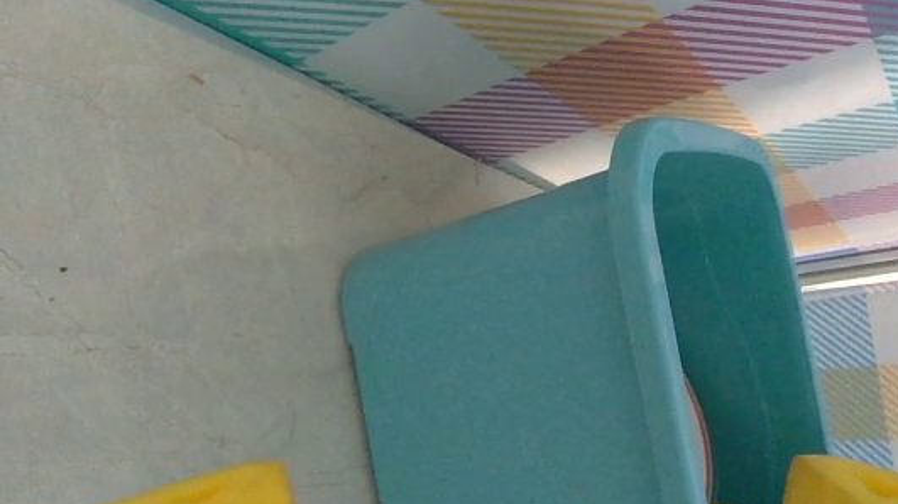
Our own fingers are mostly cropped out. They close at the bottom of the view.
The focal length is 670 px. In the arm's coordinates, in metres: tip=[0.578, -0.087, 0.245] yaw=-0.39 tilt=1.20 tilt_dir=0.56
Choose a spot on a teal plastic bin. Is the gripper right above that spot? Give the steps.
Teal plastic bin: pixel (528, 337)
Where the gripper would land: left of the image
Offset right in the image ≈ 0.132 m
Offset up in the image ≈ 0.066 m
Image right, in the arm's axes = (cos(yaw), sin(yaw)) = (cos(-0.39), sin(-0.39)) = (0.925, -0.380)
Image up, in the arm's axes = (-sin(yaw), cos(yaw)) = (0.380, 0.925)
Move = offset right * image right + offset up * image up = 0.132 * (0.925, -0.380) + 0.066 * (0.380, 0.925) = (0.147, 0.011) m
New position = tip + move = (0.578, -0.087) + (0.147, 0.011) = (0.725, -0.076) m
Length of the move = sqrt(0.147^2 + 0.011^2) = 0.147 m
Lined up (within 0.02 m)? 0.147 >= 0.02, so no
